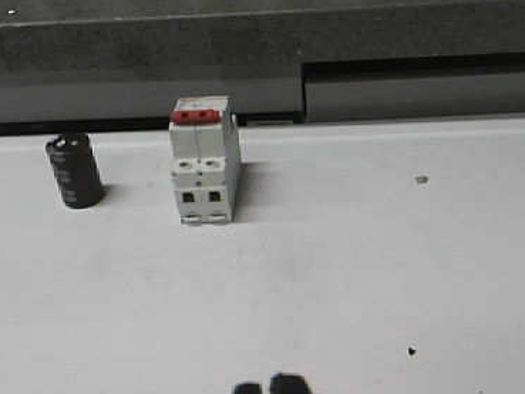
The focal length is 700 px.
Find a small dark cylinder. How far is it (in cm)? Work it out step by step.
Pixel: (69, 152)
Edge pixels: (64, 134), (88, 206)
Span in the image = √((88 − 64)² + (206 − 134)²) = 76 px
Actual span ≈ 5.3 cm
Distance = focal length × actual span ÷ span in the image = 700 × 5.3 ÷ 76 = 48.8 cm
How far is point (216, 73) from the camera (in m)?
0.54
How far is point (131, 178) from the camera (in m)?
0.53
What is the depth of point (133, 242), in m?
0.46
